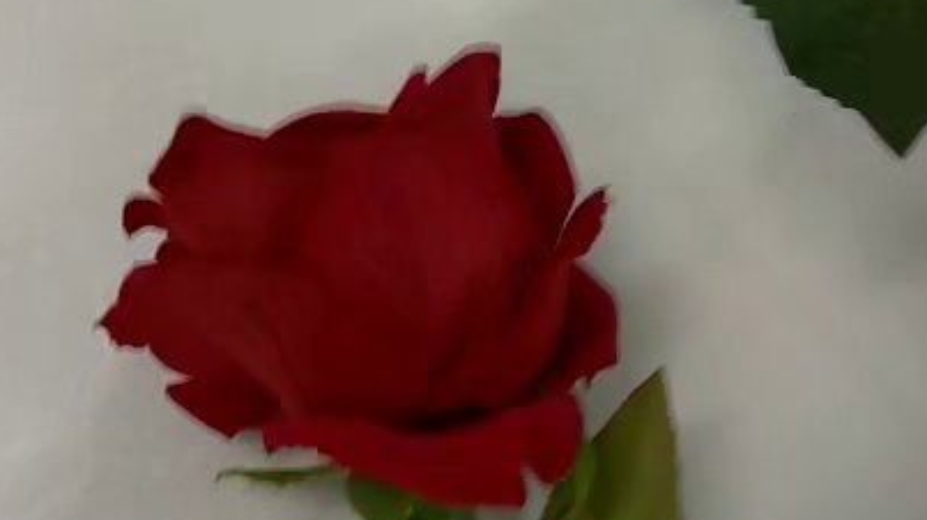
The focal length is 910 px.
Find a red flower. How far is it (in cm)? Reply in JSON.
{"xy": [428, 293], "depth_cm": 13.9}
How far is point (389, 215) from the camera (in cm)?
13.9
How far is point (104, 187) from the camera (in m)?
0.193
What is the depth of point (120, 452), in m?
0.180
